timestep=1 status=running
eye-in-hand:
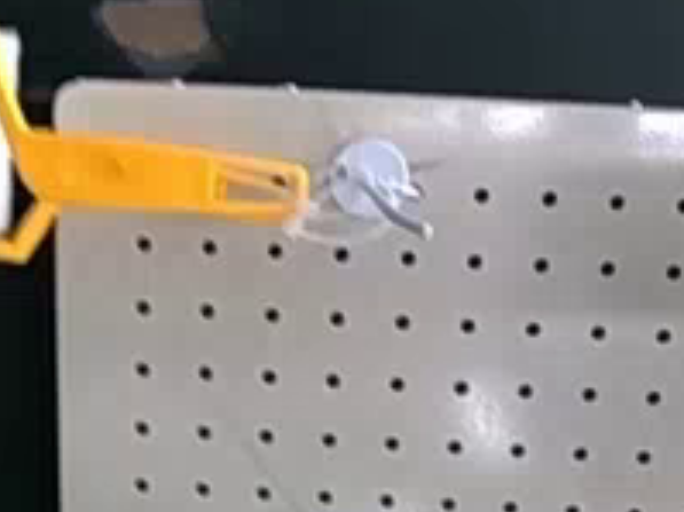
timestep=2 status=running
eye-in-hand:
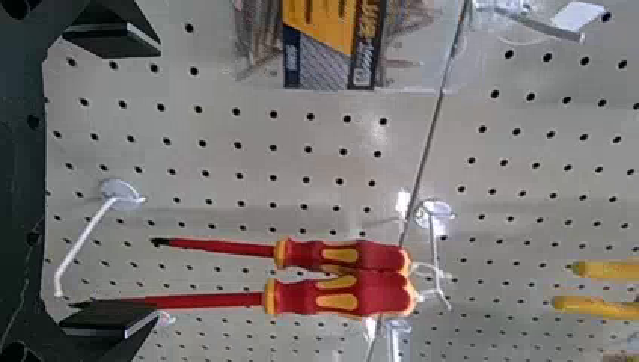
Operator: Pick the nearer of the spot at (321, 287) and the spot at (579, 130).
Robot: the spot at (321, 287)
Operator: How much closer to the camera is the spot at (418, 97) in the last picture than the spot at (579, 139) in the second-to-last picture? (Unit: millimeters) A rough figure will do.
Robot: 76 mm
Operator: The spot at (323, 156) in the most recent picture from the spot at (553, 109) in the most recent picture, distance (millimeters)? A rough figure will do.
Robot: roughly 187 mm
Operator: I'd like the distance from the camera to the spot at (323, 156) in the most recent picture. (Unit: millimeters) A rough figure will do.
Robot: roughly 276 mm
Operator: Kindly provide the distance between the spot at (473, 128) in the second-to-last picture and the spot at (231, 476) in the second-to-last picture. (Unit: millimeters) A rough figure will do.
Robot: roughly 191 mm
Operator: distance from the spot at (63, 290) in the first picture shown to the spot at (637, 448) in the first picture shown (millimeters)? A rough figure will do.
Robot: roughly 272 mm
